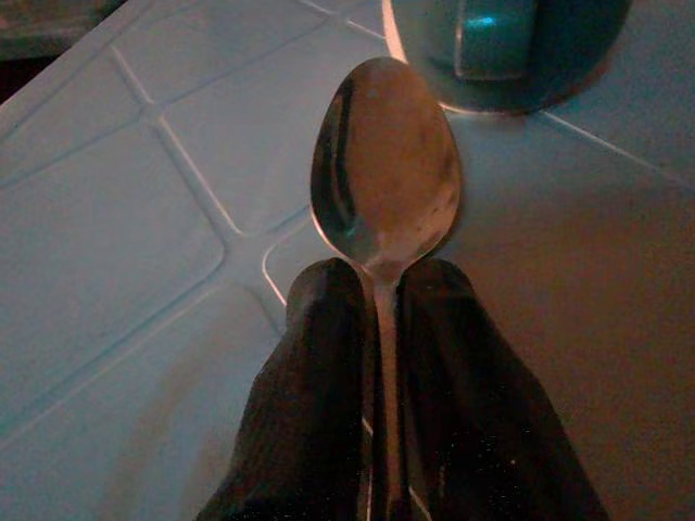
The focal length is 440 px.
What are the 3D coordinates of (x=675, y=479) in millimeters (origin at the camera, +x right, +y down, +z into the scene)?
(58, 40, 78)

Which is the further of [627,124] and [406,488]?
[627,124]

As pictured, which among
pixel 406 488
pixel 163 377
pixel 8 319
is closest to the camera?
pixel 406 488

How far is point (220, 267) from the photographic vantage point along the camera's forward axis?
0.122 meters

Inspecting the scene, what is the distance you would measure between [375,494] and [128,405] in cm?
6.2

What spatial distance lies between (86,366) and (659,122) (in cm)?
17.6

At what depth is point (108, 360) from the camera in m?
0.109

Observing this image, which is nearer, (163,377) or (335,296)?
(335,296)

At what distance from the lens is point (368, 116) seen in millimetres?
121

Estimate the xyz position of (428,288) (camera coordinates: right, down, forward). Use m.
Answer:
(0.015, 0.006, 0.082)

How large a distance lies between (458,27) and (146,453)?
0.125 metres

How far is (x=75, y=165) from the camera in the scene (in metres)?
0.177

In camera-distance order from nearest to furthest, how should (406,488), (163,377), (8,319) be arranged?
(406,488) < (163,377) < (8,319)

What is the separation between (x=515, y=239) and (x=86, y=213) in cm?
13.9

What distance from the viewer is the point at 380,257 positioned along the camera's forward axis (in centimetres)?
11.0

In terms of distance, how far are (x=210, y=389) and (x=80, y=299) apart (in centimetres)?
5.4

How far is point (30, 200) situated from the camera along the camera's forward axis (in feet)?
0.540

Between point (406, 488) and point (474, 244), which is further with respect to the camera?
point (474, 244)

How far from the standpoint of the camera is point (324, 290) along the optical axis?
0.274 ft

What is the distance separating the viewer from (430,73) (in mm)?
128

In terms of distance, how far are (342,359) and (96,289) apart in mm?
92

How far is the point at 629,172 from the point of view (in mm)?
123

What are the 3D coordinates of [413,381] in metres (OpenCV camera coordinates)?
(0.011, 0.021, 0.075)
